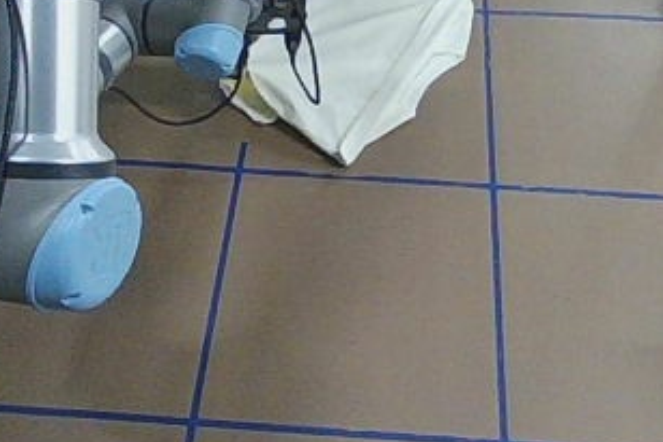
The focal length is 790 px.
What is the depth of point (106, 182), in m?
0.665
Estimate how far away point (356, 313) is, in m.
1.104
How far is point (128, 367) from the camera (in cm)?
105.9
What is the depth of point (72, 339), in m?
1.085
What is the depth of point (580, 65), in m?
1.387
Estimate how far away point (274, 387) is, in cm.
104.8
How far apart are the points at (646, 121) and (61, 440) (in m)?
1.007
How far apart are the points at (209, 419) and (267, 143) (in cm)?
45.8
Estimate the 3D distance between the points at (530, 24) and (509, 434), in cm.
76.6
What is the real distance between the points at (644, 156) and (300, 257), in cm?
57.5
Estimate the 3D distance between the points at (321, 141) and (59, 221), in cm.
66.5
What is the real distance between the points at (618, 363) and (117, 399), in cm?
66.6
